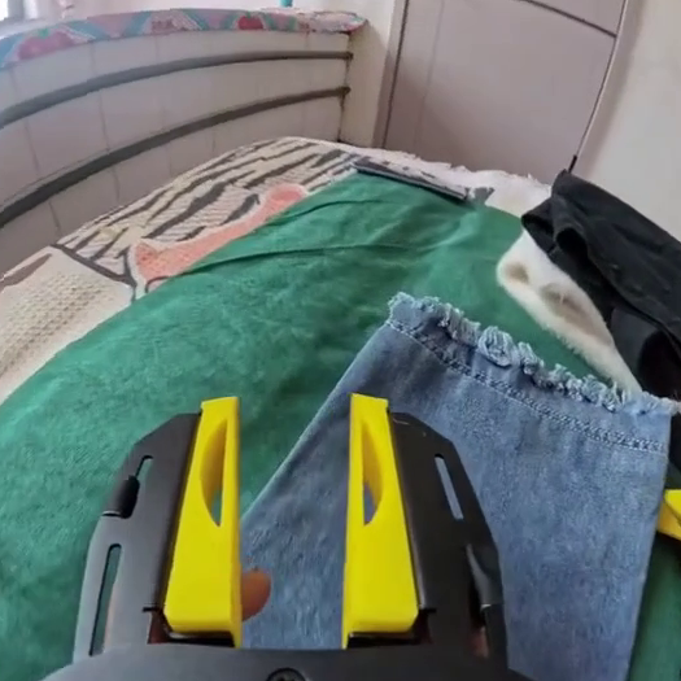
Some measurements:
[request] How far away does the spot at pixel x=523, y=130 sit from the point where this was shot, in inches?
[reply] 66.3
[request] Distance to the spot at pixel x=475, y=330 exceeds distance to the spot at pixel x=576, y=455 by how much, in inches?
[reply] 2.2
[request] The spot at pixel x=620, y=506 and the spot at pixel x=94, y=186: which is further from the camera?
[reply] spot at pixel x=94, y=186
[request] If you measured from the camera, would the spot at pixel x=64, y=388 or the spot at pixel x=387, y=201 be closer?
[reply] spot at pixel x=64, y=388
